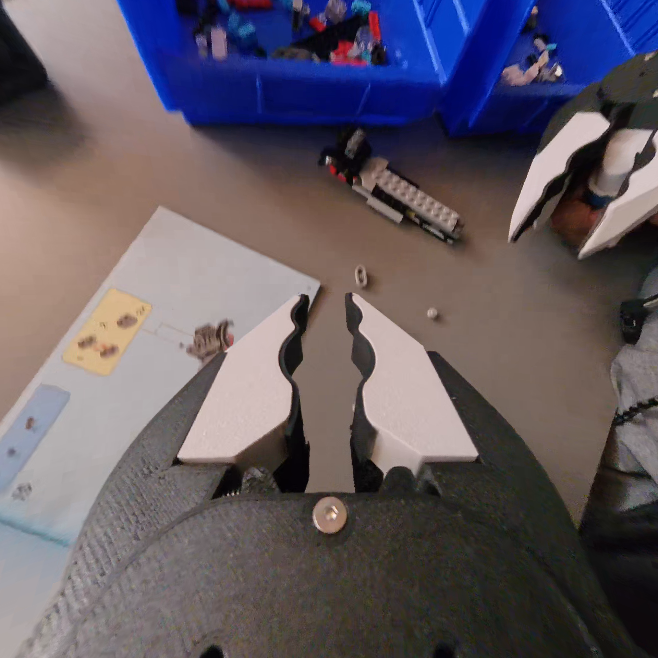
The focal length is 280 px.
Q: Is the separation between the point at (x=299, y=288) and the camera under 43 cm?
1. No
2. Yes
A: 2
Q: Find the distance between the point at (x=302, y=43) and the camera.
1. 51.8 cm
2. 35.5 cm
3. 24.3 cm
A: 3
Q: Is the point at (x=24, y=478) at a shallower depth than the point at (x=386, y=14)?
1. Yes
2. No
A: 1
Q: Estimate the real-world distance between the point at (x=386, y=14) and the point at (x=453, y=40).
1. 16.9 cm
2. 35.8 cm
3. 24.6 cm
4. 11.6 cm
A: 4
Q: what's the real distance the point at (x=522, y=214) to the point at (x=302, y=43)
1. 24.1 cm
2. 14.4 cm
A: 1
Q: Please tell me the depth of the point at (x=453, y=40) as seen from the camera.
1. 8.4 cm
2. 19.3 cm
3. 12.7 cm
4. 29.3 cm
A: 2
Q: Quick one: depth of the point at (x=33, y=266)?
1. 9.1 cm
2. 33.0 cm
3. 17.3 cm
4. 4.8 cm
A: 3
